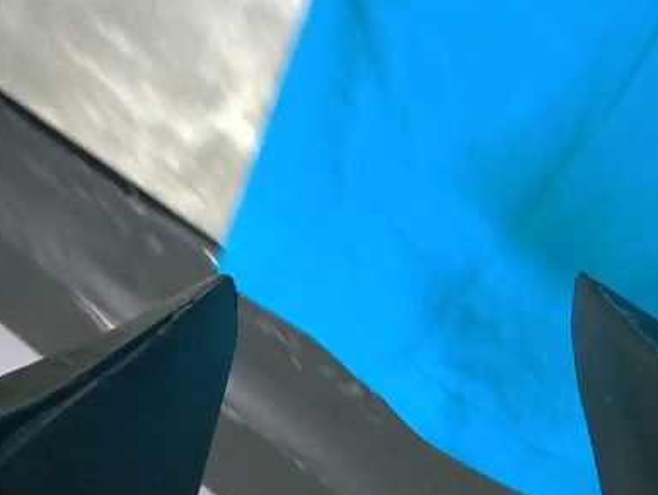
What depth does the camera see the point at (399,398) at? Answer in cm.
Close to 23.1 cm.
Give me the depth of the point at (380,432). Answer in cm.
25.7 cm, roughly.
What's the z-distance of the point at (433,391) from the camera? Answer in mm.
Depth: 220 mm.
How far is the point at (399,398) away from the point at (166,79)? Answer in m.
About 0.144 m, straight-line.
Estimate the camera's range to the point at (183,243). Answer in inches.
The camera is 11.1 in from the point at (183,243).
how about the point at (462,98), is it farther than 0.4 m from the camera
no
